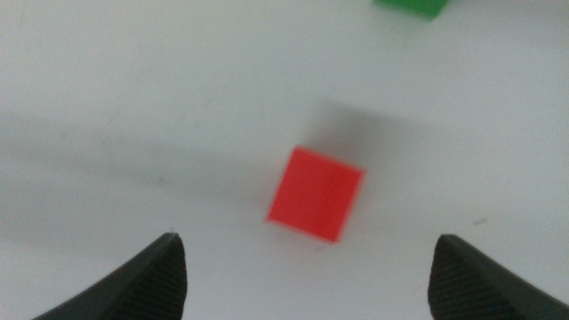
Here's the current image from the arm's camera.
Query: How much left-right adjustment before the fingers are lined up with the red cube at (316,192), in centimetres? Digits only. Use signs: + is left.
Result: -1.1
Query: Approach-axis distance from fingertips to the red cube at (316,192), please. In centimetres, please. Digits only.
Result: 10.4
